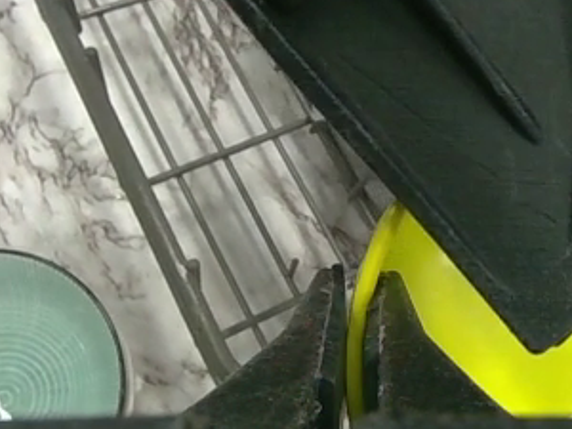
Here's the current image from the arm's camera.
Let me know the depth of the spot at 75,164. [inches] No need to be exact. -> 17
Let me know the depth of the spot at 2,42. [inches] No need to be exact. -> 18
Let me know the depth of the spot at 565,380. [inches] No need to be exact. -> 7
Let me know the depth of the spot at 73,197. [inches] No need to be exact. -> 17
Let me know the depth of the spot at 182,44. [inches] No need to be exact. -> 18
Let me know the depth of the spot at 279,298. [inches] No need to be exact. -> 16
